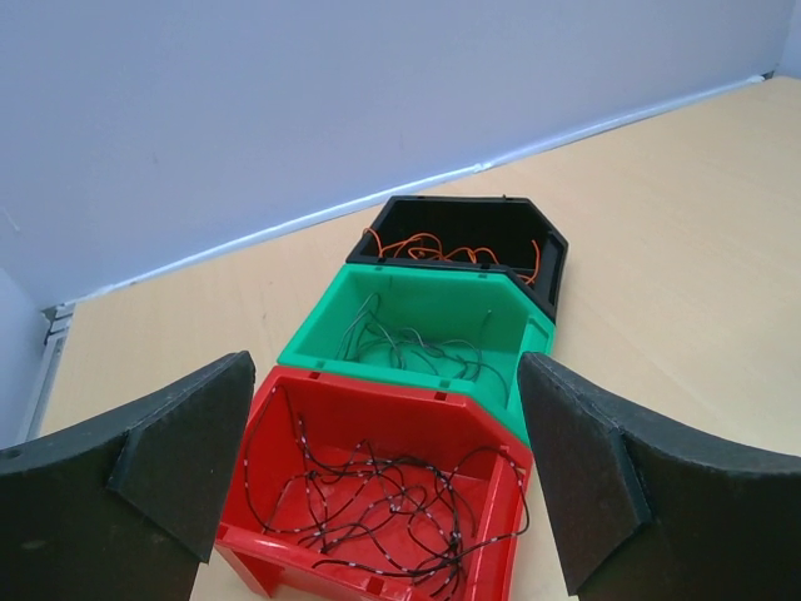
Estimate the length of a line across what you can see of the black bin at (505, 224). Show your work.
Real span ≈ 17.7 cm
Opposite edges: (380, 214), (562, 266)
Apparent span = sqrt((562 - 380)^2 + (266 - 214)^2) = 189 px
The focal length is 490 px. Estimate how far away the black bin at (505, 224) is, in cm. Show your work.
Distance from the camera = focal length * real span / apparent span = 490 * 17.7 / 189 = 45.9 cm
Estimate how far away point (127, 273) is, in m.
0.644
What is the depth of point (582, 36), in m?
0.664
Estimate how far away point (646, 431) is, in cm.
8.4
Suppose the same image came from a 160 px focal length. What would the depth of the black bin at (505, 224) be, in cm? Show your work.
Distance from the camera = focal length * real span / apparent span = 160 * 17.7 / 189 = 15.0 cm
